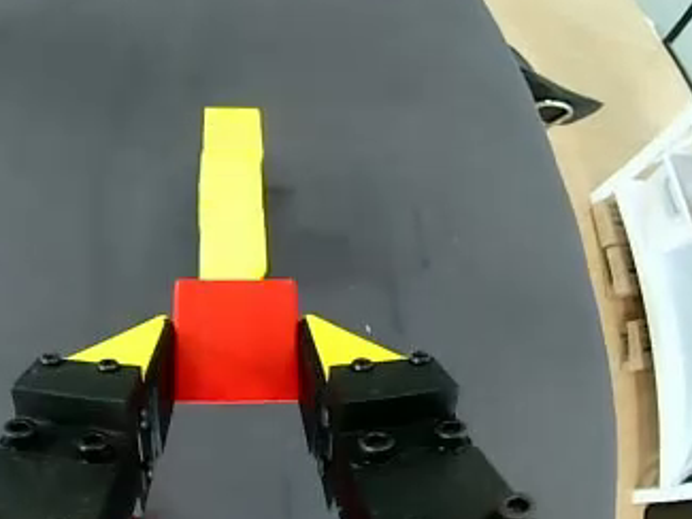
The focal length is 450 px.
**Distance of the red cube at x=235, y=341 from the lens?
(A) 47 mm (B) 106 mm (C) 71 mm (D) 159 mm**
B

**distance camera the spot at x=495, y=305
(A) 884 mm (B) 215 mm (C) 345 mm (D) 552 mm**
C

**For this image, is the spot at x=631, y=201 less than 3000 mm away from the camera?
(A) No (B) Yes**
B

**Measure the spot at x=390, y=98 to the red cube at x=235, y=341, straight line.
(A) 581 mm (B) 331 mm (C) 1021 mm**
B

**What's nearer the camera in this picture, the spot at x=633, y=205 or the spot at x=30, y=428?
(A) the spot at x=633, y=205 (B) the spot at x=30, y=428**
B

